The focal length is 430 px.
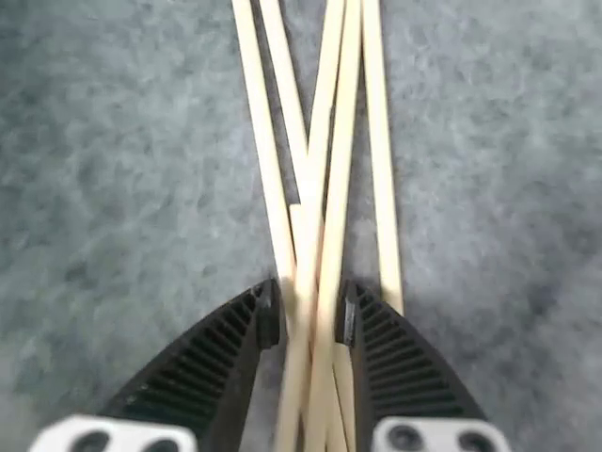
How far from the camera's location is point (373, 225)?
0.140m

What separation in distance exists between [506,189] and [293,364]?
89 mm

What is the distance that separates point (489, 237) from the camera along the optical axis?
0.459 feet

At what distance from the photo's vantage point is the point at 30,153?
5.59 inches

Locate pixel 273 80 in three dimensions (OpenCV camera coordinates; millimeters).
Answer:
(-8, -47, 143)

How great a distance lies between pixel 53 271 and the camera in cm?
14.0

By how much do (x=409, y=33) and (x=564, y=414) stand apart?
13.4 cm

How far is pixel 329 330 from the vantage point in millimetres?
130

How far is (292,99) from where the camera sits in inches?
5.42

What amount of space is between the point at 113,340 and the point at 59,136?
0.069 meters

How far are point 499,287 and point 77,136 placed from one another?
147mm

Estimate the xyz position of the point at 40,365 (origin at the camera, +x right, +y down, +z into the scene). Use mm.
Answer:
(-82, 47, 138)

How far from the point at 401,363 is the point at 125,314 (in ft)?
0.295

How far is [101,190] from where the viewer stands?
14.1 cm

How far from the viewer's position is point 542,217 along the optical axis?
140 millimetres

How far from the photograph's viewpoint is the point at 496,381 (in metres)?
0.134

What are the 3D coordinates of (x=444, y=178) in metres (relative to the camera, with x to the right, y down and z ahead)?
(0.049, -0.014, 0.141)

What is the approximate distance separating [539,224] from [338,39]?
89 mm
